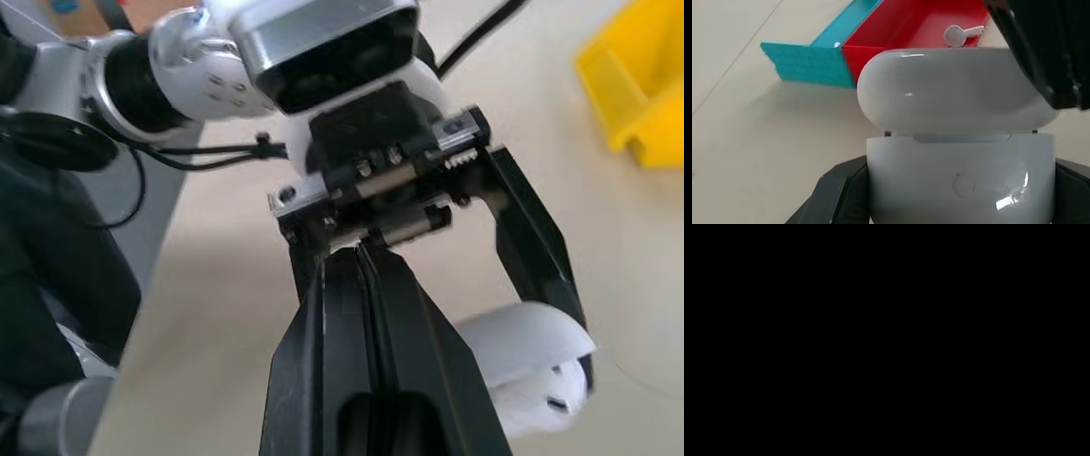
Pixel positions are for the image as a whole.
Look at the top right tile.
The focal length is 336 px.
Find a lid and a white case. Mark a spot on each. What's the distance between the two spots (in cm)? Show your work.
Lid: pixel (945, 86), depth ≈ 8.1 cm
White case: pixel (958, 189), depth ≈ 8.4 cm
Offset in the image plane ≈ 2.5 cm
Depth offset = 8.4 − 8.1 = 0.3 cm
Straight-line distance = √(offset in the image plane² + depth offset²) = √(2.5² + 0.3²) = 2.5 cm
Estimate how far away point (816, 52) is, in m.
0.31
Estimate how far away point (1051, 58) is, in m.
0.06
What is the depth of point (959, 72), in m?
0.08
